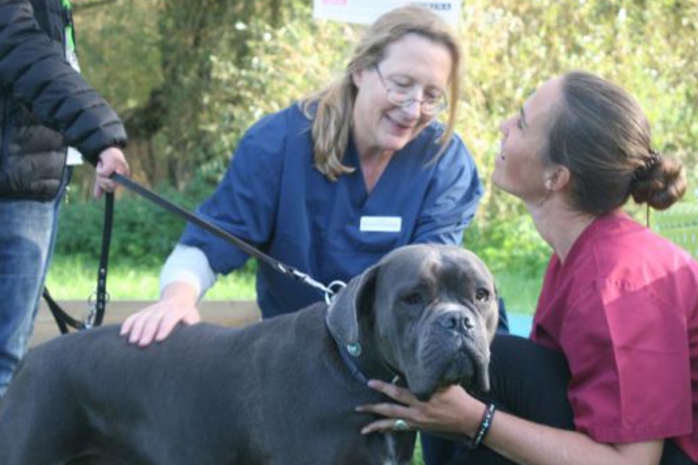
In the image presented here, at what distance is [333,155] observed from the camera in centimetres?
404

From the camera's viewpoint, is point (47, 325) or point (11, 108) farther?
point (47, 325)

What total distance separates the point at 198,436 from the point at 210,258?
0.80 meters

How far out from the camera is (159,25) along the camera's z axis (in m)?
15.2

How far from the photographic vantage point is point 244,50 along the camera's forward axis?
13629mm

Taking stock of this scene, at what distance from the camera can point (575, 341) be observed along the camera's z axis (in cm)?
310

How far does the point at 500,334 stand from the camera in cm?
343

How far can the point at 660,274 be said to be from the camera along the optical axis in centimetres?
305

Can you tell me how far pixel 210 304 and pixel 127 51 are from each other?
435 inches

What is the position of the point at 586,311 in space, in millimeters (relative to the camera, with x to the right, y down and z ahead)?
(605, 201, 3059)

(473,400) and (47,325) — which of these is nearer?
(473,400)

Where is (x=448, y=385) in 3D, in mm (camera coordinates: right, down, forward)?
(244, 375, 2933)

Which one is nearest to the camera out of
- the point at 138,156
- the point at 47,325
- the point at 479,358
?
the point at 479,358

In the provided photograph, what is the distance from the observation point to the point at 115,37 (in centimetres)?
1636

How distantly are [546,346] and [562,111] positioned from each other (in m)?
0.66

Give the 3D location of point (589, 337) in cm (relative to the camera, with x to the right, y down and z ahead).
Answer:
(61, 27, 304)

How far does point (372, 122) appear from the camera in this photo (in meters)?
4.01

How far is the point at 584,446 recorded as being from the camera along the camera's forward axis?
118 inches

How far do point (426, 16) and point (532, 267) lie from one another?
20.4 feet

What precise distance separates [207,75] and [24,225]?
10449 millimetres

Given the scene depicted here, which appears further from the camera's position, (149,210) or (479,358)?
(149,210)

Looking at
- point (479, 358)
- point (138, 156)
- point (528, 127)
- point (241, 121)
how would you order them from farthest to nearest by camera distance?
point (138, 156) → point (241, 121) → point (528, 127) → point (479, 358)

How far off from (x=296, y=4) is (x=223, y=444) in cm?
924
